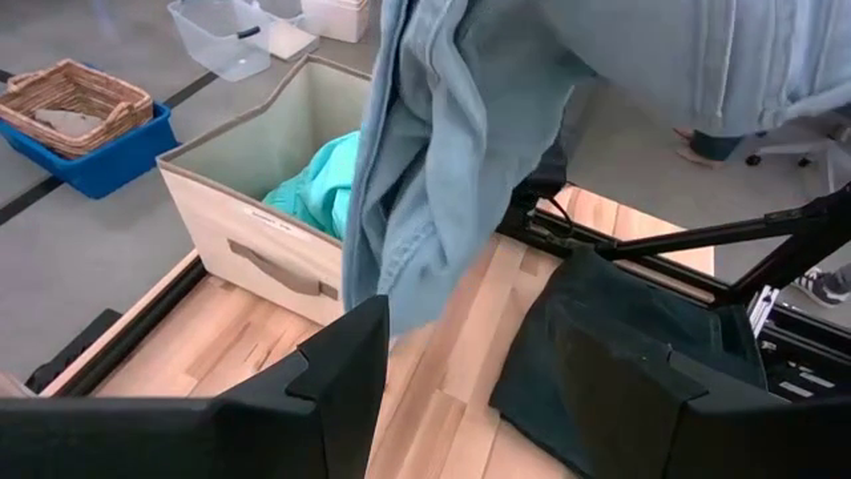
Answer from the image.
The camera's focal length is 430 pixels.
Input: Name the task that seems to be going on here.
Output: Handling or sorting clothes
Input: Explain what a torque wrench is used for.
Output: A torque wrench is used to tighten a bolt or nut to a specific torque.
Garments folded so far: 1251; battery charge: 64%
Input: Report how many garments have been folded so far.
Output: 1251 garments
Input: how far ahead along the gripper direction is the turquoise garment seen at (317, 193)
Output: Looks like 36.5 centimetres.
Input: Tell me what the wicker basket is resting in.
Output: The wicker basket is resting in a blue plastic bin.
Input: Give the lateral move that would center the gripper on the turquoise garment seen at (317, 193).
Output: Roughly 13.4 centimetres to the left for the turquoise garment seen at (317, 193).
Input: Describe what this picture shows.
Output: A gripper's view of a wooden tabletop with a light blue denim garment hanging over it, a dark folded cloth, and a beige fabric bin holding a turquoise cloth, with more containers in the background.
